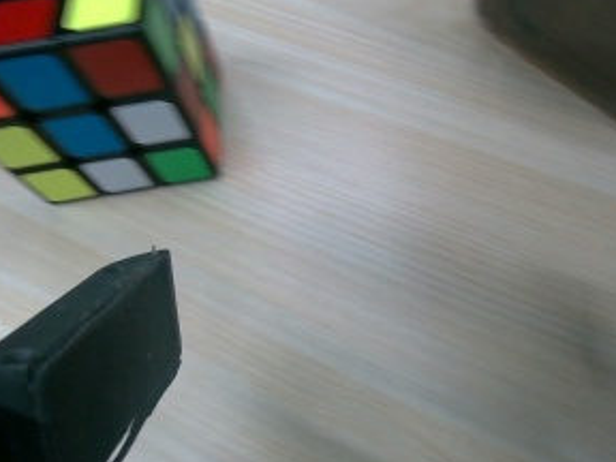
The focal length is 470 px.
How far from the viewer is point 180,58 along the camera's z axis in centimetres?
13.1

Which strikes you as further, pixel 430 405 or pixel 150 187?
pixel 150 187

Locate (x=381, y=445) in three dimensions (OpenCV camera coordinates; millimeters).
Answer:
(18, 52, 110)

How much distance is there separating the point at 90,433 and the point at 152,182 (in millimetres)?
100

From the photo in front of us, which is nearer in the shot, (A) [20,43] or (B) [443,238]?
(A) [20,43]

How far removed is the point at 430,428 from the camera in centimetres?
11.0

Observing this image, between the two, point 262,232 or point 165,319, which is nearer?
point 165,319

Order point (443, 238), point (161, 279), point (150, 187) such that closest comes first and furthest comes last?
point (161, 279) → point (443, 238) → point (150, 187)

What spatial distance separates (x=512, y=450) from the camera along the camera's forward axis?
10.4 cm

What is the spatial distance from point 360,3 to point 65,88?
0.12 metres

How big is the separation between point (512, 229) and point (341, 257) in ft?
0.17

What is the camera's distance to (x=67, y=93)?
12.2cm

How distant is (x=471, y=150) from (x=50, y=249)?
0.14m

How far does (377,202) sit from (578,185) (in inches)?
2.45

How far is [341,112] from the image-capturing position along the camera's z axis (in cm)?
16.1

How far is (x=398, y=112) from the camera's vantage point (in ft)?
0.52

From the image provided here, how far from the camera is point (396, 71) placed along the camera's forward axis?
16.7 centimetres

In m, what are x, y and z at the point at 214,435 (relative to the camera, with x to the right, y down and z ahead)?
(-0.022, 0.050, 0.117)

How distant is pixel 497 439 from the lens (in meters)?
0.11

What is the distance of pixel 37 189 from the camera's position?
0.496 ft

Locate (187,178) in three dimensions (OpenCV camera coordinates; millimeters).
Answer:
(-37, -16, 151)

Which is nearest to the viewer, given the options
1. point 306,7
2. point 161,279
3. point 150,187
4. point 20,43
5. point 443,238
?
point 161,279

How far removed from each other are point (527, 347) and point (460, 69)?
0.10 meters
